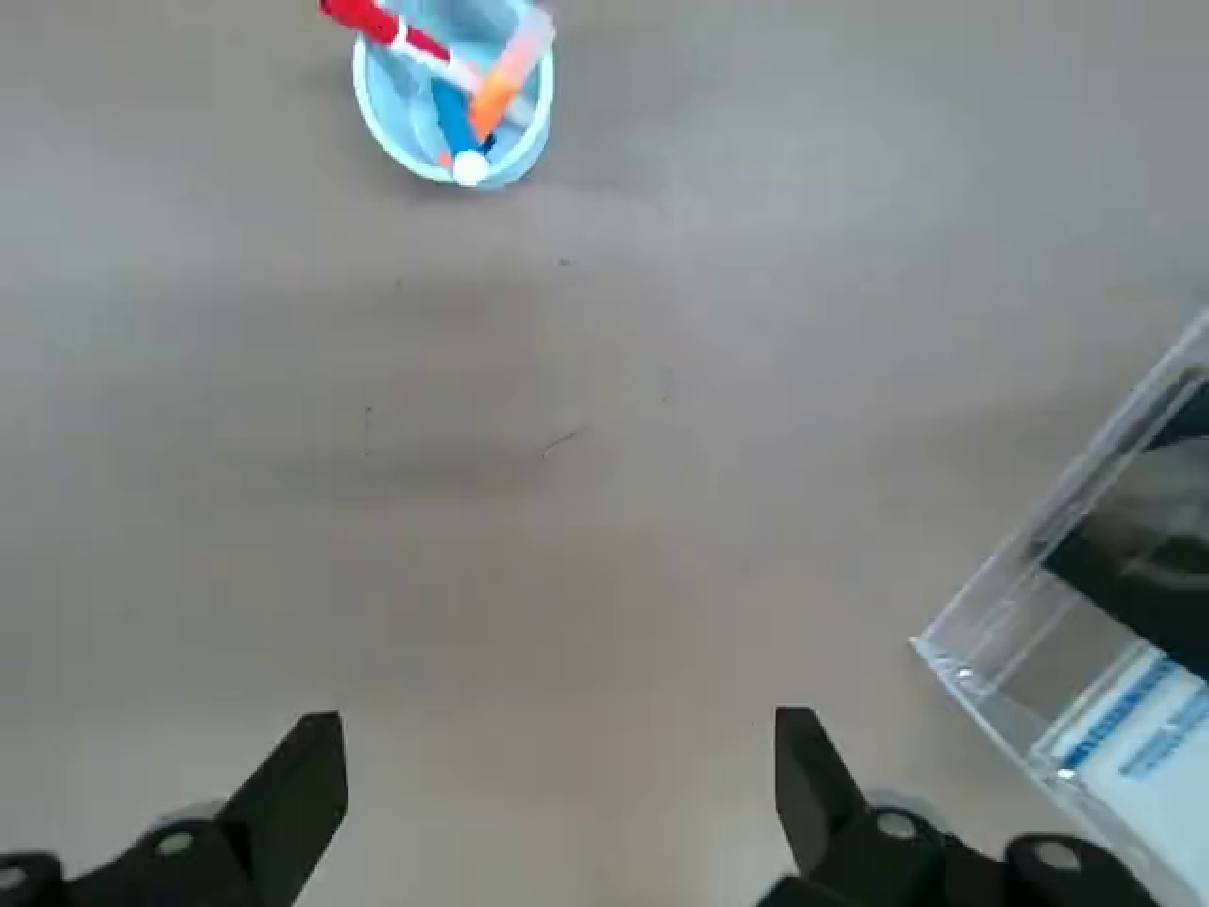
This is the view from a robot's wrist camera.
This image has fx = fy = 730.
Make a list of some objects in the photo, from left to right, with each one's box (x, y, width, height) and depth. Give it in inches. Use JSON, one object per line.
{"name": "red marker", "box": [319, 0, 216, 127], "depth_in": 12.2}
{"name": "light blue cup", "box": [353, 0, 202, 189], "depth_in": 14.4}
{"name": "blue marker", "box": [431, 77, 64, 110], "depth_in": 12.5}
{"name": "orange marker", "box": [468, 8, 87, 134], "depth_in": 12.3}
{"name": "clear plastic box", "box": [912, 312, 297, 595], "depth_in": 20.4}

